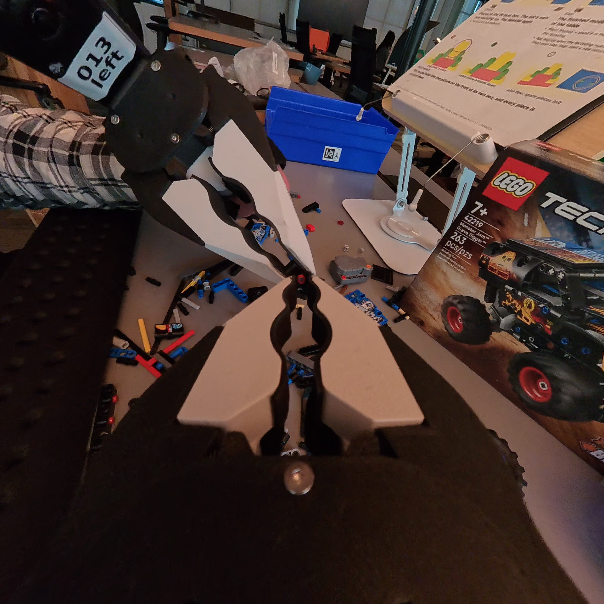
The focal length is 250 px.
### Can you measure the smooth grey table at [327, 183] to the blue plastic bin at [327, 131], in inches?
4

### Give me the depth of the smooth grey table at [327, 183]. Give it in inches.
22

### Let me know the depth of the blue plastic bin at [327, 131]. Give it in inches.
22

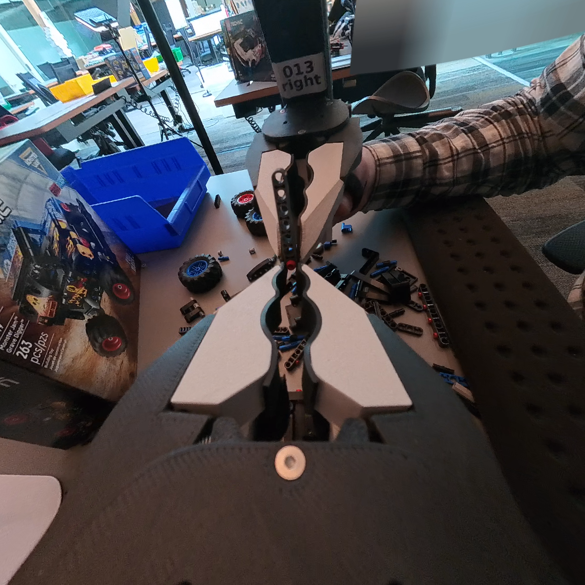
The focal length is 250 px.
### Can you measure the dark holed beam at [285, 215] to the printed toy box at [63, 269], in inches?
9

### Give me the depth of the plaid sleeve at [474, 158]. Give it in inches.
10

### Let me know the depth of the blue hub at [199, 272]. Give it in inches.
13

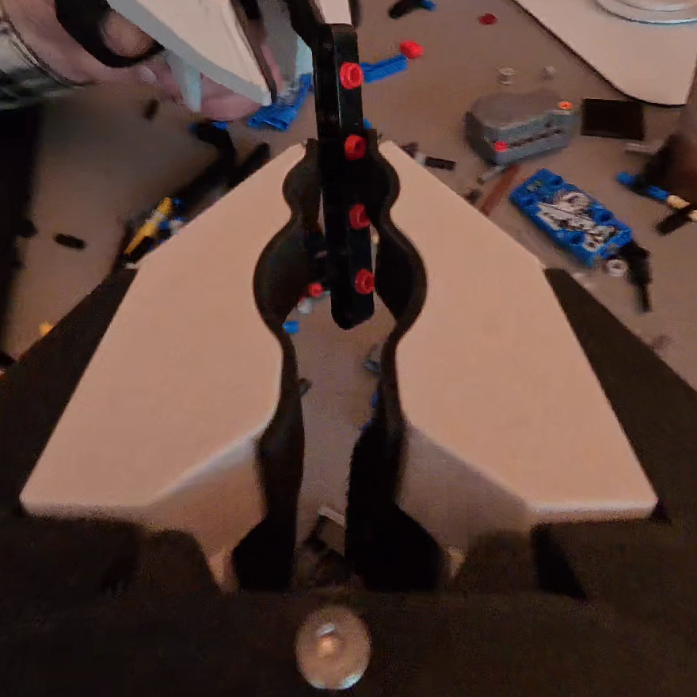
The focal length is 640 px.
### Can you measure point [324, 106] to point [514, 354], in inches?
3

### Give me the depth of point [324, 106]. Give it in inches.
5

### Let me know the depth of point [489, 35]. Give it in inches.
16

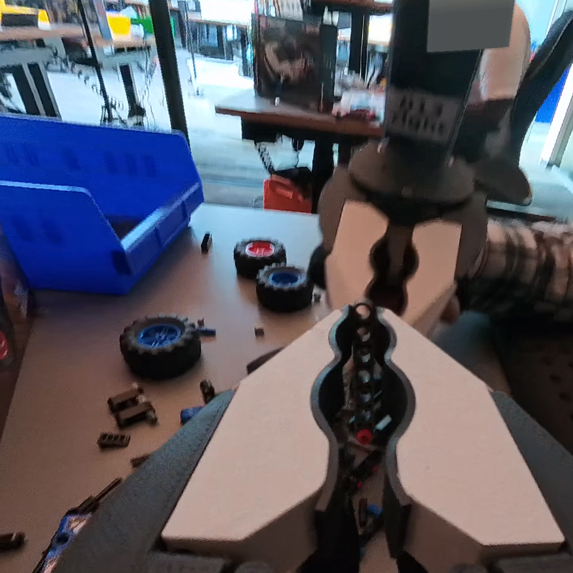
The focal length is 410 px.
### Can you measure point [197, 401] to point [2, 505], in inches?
5

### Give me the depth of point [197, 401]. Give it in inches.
12

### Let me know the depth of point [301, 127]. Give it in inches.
63

